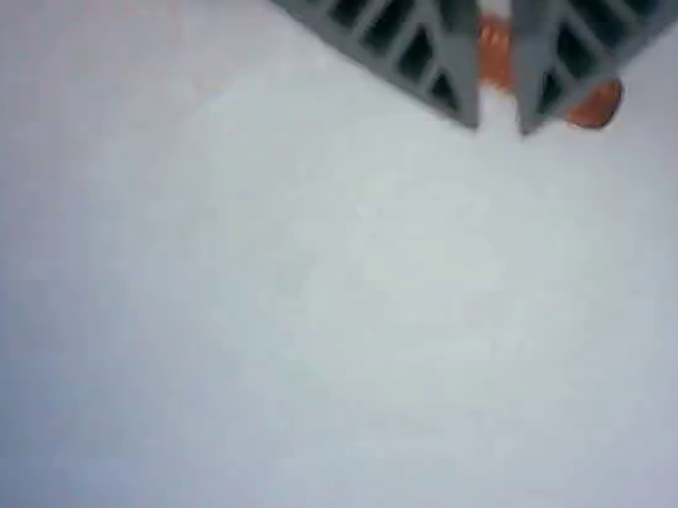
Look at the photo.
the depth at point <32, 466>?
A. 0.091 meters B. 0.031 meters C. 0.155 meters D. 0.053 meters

C

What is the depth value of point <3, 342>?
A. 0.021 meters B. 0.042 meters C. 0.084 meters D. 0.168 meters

D

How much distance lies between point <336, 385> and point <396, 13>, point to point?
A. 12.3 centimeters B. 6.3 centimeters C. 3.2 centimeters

A

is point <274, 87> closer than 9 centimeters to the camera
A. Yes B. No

B

